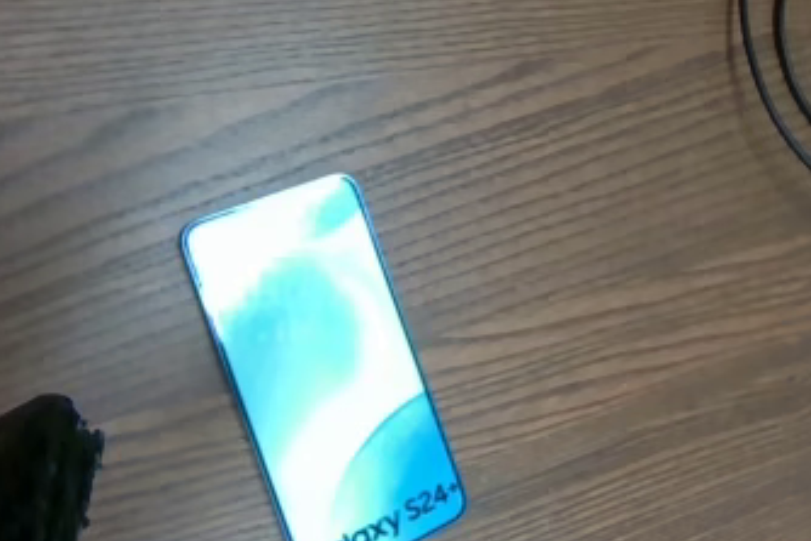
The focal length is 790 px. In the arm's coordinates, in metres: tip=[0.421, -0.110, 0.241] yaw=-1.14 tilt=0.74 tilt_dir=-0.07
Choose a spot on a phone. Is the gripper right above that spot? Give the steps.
Phone: at (285, 258)
Going straight down, the gripper lands at: (222, 344)
Error right in the image ≈ 0.023 m
Error up in the image ≈ 0.035 m
Image right, in the arm's axes = (cos(yaw), sin(yaw)) = (cos(-1.14), sin(-1.14)) = (0.418, -0.909)
Image up, in the arm's axes = (-sin(yaw), cos(yaw)) = (0.909, 0.418)
Move = error right × image right + error up × image up = 0.023 × (0.418, -0.909) + 0.035 × (0.909, 0.418) = (0.041, -0.006) m
New position = tip + move = (0.421, -0.110) + (0.041, -0.006) = (0.462, -0.116) m
Length of the move = √(0.041² + (-0.006)²) = 0.041 m
Lined up (within 0.02 m)? 0.041 ≥ 0.02, so no
